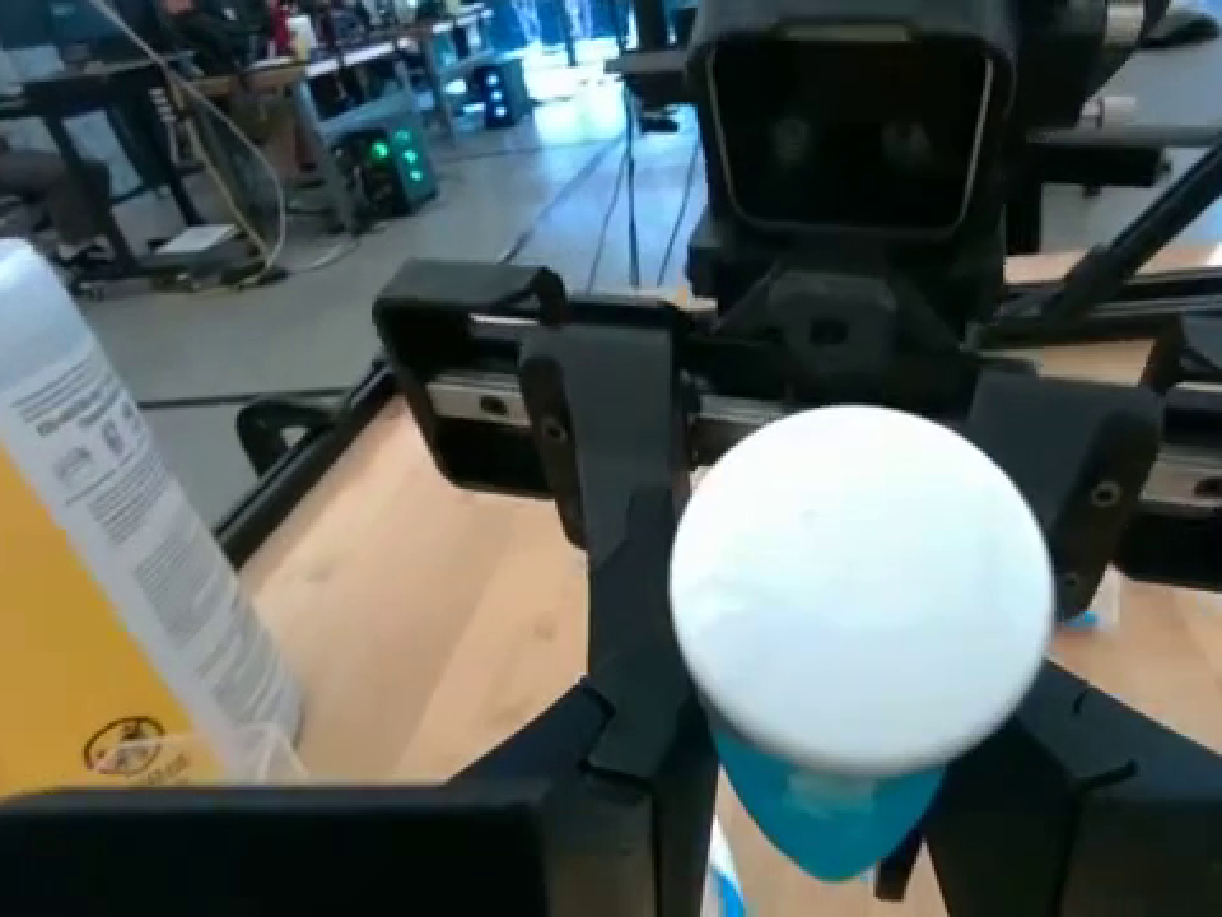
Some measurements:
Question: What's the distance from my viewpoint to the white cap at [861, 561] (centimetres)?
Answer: Roughly 5.0 centimeters

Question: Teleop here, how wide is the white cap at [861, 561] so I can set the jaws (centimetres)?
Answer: Roughly 2.3 centimeters

